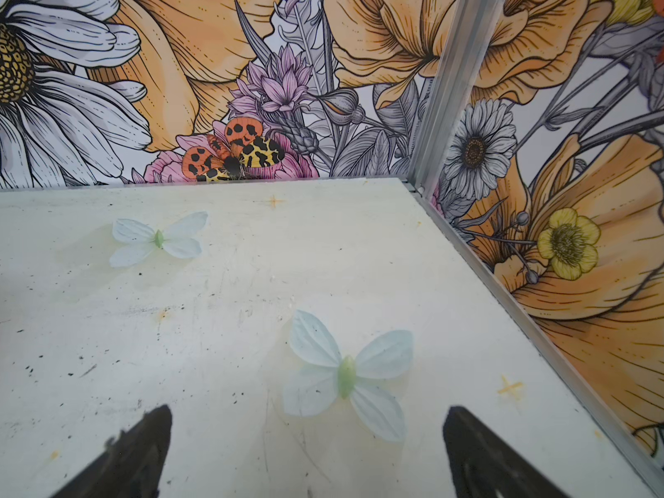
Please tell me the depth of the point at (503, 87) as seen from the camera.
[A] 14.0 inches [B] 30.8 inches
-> [A]
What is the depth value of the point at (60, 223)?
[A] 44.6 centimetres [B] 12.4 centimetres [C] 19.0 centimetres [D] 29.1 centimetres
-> [D]
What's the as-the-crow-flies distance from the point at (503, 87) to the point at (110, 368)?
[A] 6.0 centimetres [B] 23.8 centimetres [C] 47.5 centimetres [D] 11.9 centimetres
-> [C]
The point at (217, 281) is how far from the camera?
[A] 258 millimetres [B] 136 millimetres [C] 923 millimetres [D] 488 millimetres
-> [A]
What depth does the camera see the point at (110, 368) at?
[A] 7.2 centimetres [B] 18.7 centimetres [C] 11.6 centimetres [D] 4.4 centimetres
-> [B]
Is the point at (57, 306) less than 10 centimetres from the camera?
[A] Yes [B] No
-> [B]
